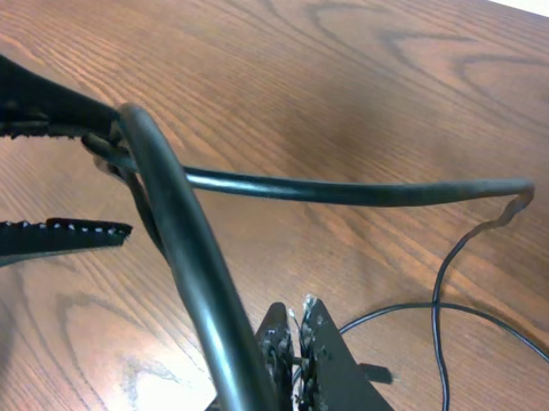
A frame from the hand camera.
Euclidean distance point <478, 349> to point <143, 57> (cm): 52.4
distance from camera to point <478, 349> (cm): 30.7
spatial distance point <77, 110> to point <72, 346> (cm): 34.7
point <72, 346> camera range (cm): 38.5
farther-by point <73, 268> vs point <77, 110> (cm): 29.6
